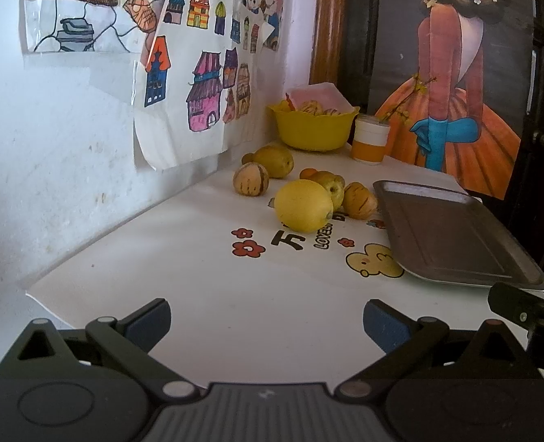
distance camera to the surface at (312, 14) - 67.3cm
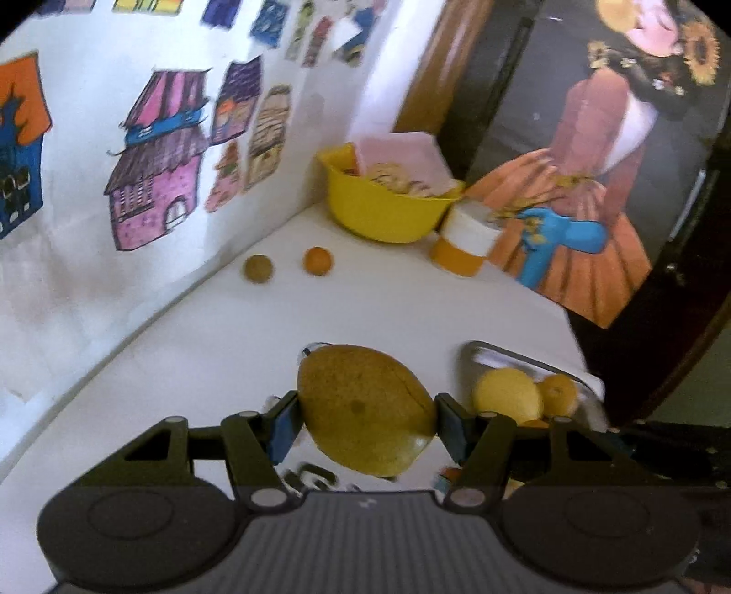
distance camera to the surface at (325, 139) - 43.4cm
